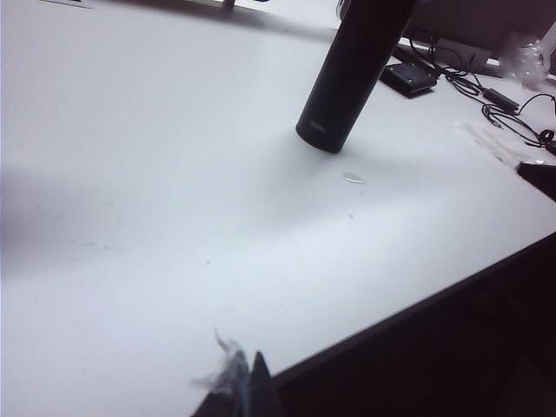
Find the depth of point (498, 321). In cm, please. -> ~142.0 cm.
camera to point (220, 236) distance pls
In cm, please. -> ~30.2 cm.
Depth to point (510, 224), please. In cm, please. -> ~51.3 cm.
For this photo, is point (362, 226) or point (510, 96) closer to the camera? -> Point (362, 226).
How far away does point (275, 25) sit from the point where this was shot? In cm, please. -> ~81.8 cm.
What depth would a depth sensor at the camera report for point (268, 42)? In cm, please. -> ~71.7 cm.
